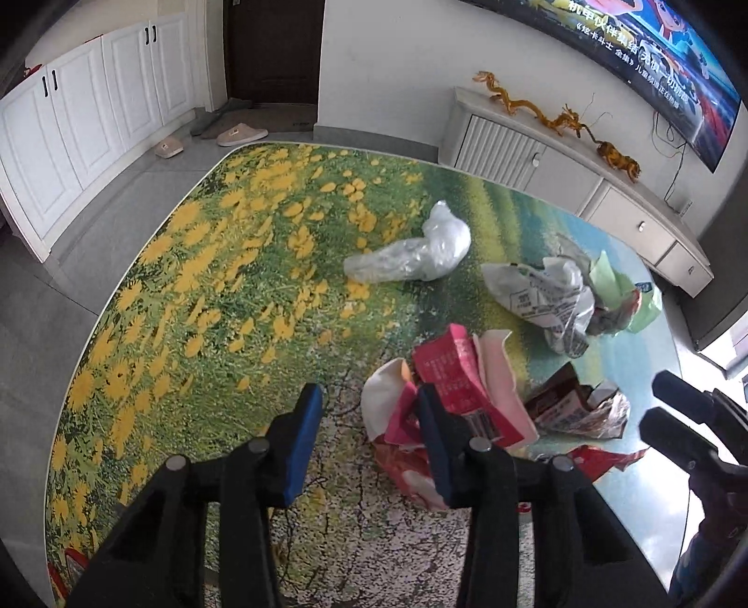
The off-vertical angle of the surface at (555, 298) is 60 degrees.
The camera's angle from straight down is 34 degrees.
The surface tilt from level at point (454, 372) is 52 degrees.
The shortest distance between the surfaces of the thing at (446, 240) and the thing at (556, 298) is 1.4 cm.
